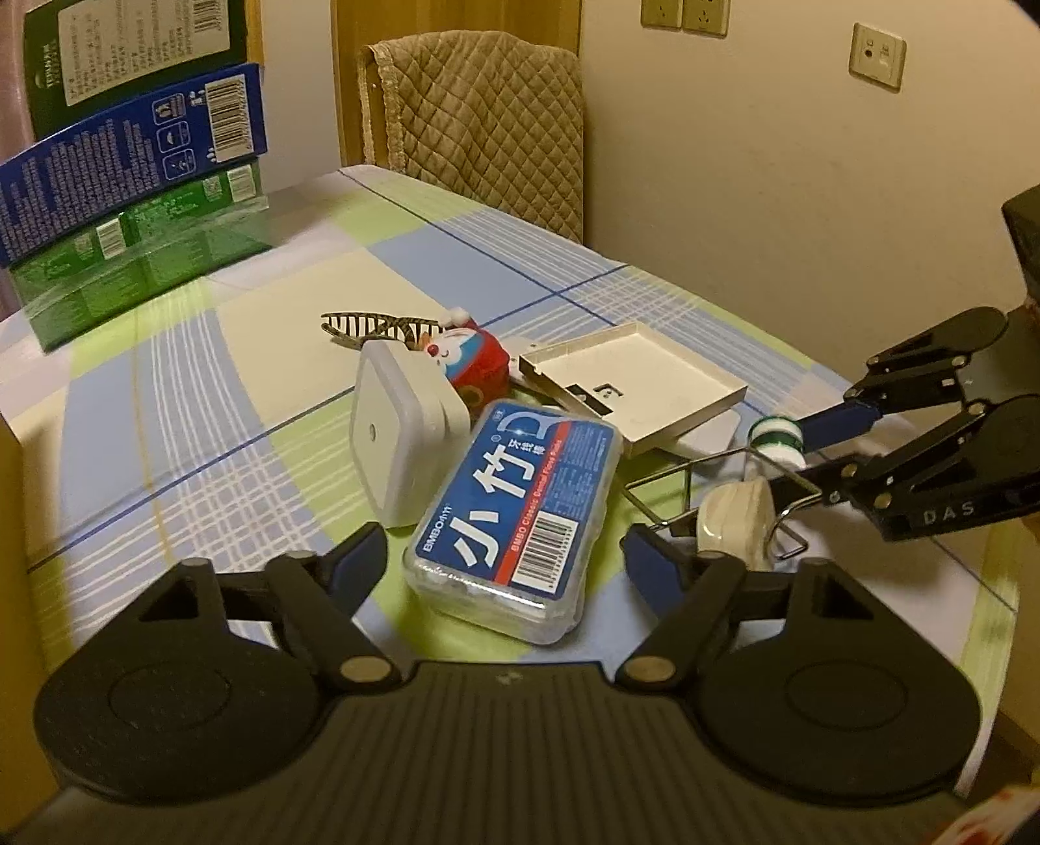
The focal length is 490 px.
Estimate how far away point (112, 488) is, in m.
0.205
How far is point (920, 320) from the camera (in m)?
0.543
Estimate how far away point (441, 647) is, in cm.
16.3
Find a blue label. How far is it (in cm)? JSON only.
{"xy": [511, 517], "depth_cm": 15.3}
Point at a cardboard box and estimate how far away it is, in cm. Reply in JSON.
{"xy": [203, 124], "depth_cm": 29.7}
